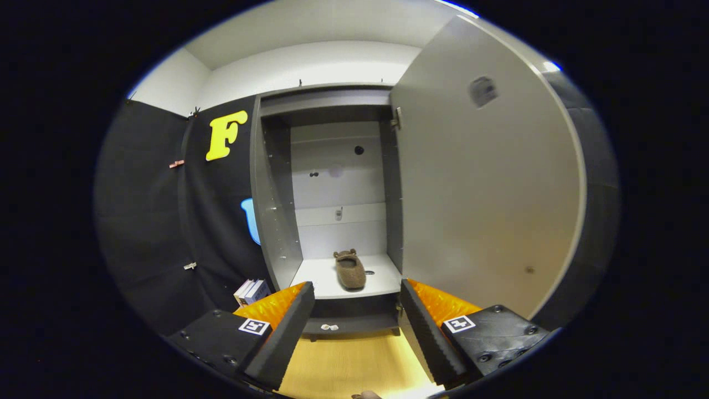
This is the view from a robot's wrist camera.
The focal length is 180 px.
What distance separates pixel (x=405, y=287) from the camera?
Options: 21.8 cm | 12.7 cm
12.7 cm
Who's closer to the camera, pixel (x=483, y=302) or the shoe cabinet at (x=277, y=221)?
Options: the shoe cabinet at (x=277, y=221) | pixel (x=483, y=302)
pixel (x=483, y=302)
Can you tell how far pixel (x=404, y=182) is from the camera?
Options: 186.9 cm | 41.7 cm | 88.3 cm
41.7 cm
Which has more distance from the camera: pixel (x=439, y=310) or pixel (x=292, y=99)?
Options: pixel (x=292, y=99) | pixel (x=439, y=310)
pixel (x=292, y=99)
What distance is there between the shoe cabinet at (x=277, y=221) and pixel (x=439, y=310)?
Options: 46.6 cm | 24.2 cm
46.6 cm
